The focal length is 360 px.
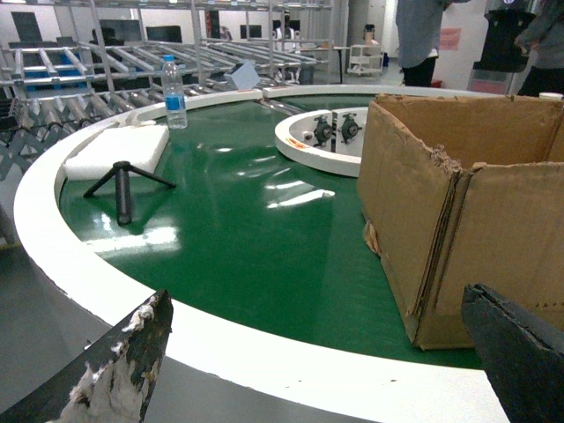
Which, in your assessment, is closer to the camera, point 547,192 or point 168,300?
point 168,300

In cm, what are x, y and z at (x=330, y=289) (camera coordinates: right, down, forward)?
(4.8, 8.7, 44.1)

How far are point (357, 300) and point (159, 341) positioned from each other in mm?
353

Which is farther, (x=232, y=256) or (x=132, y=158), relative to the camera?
(x=132, y=158)

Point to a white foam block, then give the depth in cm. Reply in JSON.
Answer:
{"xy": [119, 145], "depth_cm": 83.1}

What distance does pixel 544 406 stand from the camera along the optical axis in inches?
2.98

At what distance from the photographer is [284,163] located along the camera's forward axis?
2.807 ft

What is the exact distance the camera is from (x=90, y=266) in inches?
15.97

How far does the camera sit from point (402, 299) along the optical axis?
387 millimetres

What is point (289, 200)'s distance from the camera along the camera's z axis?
2.223 ft

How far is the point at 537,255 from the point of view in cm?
29.9

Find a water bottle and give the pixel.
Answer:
(174, 92)

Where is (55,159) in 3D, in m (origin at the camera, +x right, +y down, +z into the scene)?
(-0.497, -0.128, 0.743)

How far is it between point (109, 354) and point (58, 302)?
0.376 meters

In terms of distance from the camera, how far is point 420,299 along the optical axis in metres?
0.330

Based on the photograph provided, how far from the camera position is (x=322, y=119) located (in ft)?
3.684

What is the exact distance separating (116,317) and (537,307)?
0.392 meters

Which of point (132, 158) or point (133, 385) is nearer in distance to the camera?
point (133, 385)

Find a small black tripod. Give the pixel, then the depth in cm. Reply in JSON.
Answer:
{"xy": [124, 185], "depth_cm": 61.5}

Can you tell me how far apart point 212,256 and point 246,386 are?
0.273 meters
